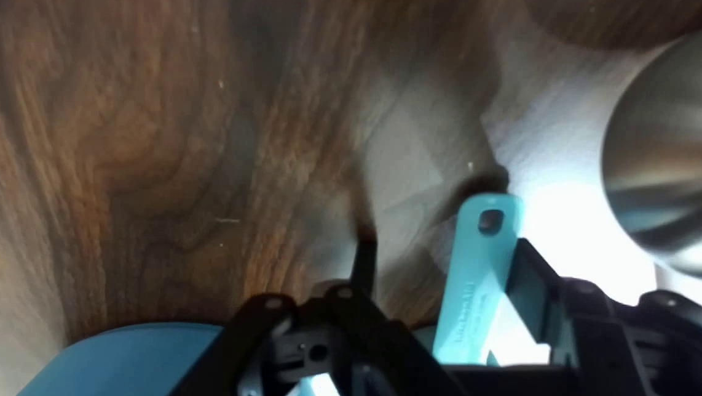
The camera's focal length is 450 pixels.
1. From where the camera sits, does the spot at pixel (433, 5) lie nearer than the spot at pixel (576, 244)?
Yes
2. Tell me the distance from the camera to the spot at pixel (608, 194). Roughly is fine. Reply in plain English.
It's 118 mm away.
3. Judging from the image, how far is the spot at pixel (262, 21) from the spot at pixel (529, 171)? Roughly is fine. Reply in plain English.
Roughly 94 mm.
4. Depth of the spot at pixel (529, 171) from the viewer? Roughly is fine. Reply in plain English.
Roughly 145 mm from the viewpoint.
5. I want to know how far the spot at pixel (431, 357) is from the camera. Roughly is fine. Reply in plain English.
I'd estimate 90 mm.
